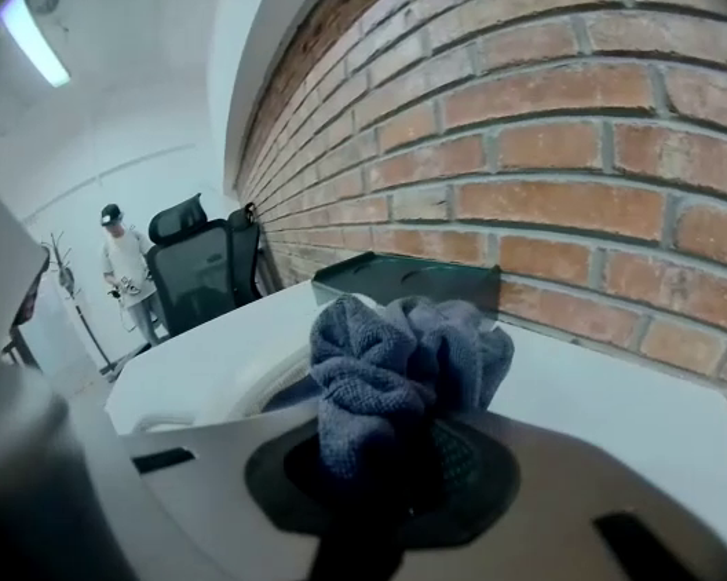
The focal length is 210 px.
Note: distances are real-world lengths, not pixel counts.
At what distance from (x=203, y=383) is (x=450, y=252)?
41.0cm

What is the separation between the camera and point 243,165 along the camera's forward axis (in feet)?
4.446

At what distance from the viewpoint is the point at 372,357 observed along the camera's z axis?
0.262 feet

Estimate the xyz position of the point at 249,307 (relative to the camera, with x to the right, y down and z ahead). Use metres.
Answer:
(-0.281, 0.042, 0.488)

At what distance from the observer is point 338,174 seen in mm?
435

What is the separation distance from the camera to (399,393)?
6.9 cm

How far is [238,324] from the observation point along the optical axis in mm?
415

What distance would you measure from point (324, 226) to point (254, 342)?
14.69 inches

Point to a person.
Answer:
(123, 270)

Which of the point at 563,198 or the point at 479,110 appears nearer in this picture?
the point at 563,198

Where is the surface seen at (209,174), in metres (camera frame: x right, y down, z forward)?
(-1.858, -1.368, 2.038)

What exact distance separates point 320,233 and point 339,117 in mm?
329

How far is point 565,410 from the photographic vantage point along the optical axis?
118mm

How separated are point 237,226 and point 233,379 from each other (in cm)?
142.1

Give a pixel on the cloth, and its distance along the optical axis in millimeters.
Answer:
[404,361], 80 millimeters

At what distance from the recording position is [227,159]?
117.9 cm

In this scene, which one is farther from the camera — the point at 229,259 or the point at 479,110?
the point at 229,259

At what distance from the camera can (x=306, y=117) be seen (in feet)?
1.493

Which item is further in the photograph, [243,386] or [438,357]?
[243,386]
